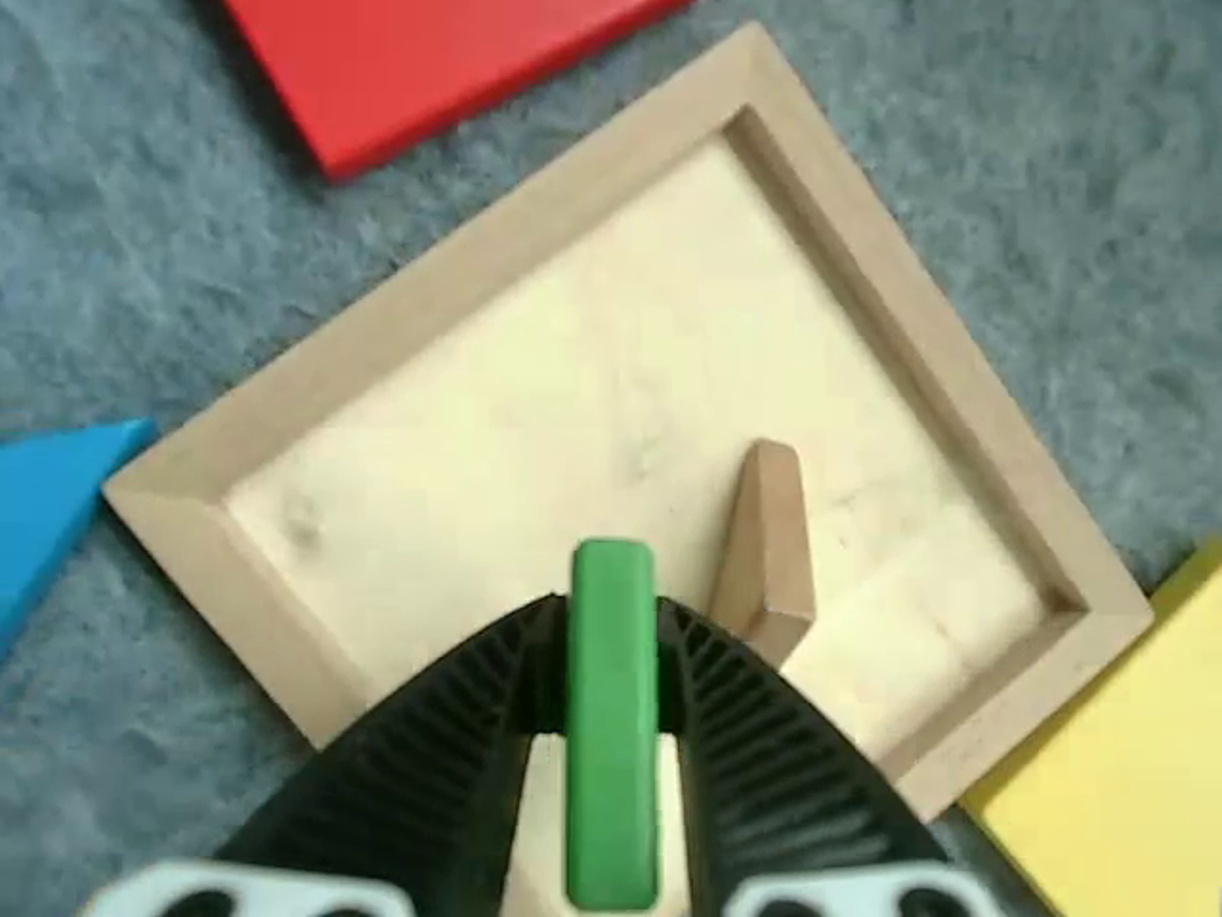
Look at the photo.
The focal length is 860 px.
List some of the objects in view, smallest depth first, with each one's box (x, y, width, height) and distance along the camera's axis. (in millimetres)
blue triangle block: [0, 418, 157, 241], 121 mm
red block: [225, 0, 466, 180], 127 mm
wooden tray: [107, 27, 1042, 789], 141 mm
yellow block: [962, 541, 260, 376], 150 mm

